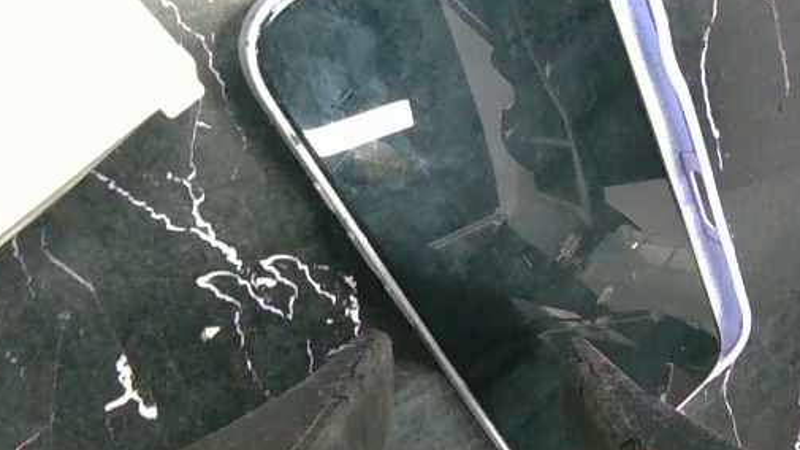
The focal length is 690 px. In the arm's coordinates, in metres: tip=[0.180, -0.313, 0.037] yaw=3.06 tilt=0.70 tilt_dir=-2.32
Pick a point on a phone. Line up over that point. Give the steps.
Phone: at (455, 53)
Spot straight below the gripper: (434, 317)
Gap right in the picture ≈ 0.005 m
Gap up in the picture ≈ 0.061 m
Picture right, in the arm's axes = (cos(yaw), sin(yaw)) = (cos(3.06), sin(3.06)) = (-0.997, 0.082)
Picture up, in the arm's axes = (-sin(yaw), cos(yaw)) = (-0.082, -0.997)
Move = gap right × picture right + gap up × picture up = 0.005 × (-0.997, 0.082) + 0.061 × (-0.082, -0.997) = (-0.010, -0.060) m
Target = tip + move = (0.180, -0.313) + (-0.010, -0.060) = (0.170, -0.373) m
Length of the move = √((-0.010)² + (-0.060)²) = 0.061 m
Lined up already (within 0.02 m)? 0.061 ≥ 0.02, so no
